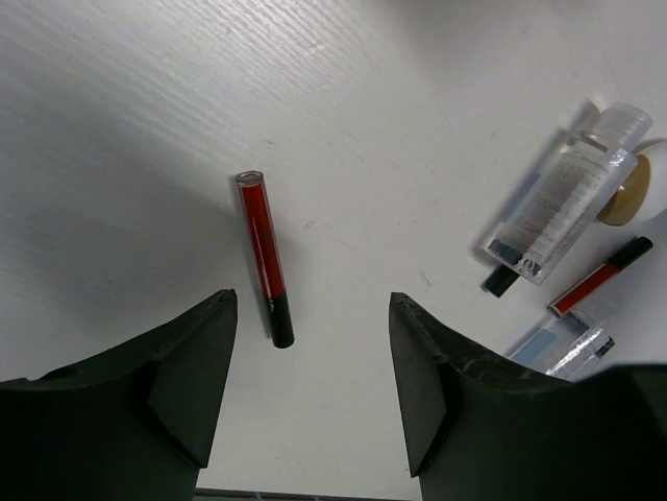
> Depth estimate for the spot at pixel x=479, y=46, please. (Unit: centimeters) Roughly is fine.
21 centimeters
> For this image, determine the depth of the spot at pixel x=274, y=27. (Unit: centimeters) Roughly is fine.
16 centimeters
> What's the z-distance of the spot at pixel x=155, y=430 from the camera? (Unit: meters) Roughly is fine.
0.08 meters
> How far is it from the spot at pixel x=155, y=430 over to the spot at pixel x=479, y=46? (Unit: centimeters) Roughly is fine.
22 centimeters
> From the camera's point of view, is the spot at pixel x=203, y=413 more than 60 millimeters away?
Yes
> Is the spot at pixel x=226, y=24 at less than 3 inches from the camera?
No
